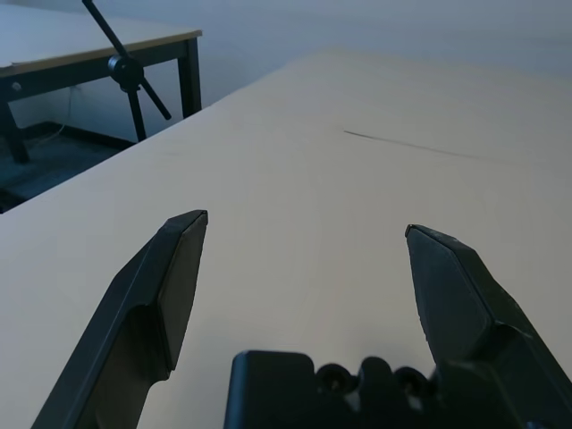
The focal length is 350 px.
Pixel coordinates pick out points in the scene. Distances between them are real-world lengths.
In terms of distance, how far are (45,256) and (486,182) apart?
0.337m

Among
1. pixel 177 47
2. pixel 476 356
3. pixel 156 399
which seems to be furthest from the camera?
pixel 177 47

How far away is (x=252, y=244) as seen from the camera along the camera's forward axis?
0.234 meters

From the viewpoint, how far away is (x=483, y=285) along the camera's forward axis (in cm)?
8.4

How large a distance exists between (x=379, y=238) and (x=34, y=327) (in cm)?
20.4

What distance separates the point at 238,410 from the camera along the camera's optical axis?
0.056 meters

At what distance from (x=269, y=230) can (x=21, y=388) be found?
0.506 feet

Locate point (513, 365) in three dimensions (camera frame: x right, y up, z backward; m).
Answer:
(0.048, -0.031, -0.074)

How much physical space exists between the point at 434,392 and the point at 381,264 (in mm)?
158

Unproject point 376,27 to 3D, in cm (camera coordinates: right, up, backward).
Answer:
(27.1, 55.9, -104.4)

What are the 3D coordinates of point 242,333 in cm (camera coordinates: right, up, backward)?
(-2.1, -5.8, -17.5)

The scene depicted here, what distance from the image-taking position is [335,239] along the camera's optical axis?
0.238 metres

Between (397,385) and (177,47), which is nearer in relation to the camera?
(397,385)

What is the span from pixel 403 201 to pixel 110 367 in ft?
0.819

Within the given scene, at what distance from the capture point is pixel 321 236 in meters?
0.241

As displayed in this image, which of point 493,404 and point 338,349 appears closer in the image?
point 493,404

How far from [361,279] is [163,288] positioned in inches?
5.77

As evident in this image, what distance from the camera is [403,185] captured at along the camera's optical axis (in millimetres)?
298

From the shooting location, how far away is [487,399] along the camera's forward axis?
6.1cm

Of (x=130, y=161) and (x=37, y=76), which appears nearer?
(x=130, y=161)

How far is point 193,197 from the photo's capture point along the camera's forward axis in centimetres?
28.3

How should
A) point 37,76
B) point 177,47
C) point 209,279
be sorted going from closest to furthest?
point 209,279, point 37,76, point 177,47

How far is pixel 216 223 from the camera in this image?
254mm
